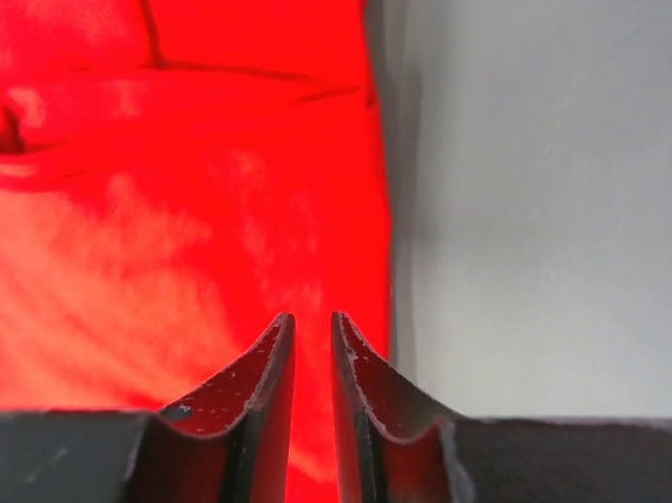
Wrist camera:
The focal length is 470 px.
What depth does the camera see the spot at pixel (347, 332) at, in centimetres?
~12.4 centimetres
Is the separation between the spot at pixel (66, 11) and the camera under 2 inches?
No
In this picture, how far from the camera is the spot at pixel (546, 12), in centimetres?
~13.0 centimetres
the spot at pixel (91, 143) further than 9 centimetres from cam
Yes
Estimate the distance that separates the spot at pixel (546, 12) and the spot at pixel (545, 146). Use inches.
~1.5 inches
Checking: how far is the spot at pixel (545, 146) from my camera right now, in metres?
~0.145 metres
